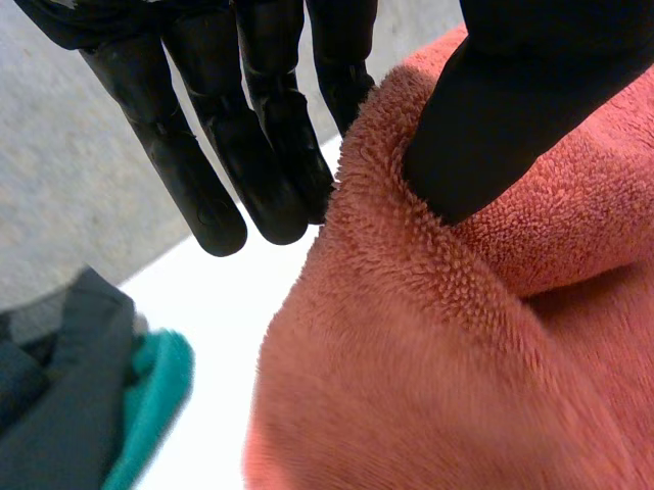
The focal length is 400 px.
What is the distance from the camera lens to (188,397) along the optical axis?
284 mm

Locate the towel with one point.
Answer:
(460,357)

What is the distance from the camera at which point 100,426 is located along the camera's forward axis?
0.252 meters

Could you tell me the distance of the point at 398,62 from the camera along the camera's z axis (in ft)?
2.517

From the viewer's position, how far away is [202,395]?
0.919ft

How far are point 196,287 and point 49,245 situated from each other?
0.282 m

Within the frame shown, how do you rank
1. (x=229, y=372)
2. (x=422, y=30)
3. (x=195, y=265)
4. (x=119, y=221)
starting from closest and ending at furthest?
1. (x=229, y=372)
2. (x=195, y=265)
3. (x=119, y=221)
4. (x=422, y=30)

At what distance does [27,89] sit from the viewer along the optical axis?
520mm

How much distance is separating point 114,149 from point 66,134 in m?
0.061

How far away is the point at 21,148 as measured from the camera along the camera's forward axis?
531 millimetres

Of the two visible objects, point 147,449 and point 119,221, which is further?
point 119,221

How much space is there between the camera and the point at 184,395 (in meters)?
0.280

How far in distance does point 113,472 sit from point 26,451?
0.054 metres

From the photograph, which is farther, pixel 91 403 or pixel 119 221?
pixel 119 221

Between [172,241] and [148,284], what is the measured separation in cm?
11.2

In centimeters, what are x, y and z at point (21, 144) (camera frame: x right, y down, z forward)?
(-40.8, -13.9, 52.9)

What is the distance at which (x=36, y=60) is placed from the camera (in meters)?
0.518

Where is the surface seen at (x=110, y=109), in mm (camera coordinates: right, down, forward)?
(-310, -199, 568)
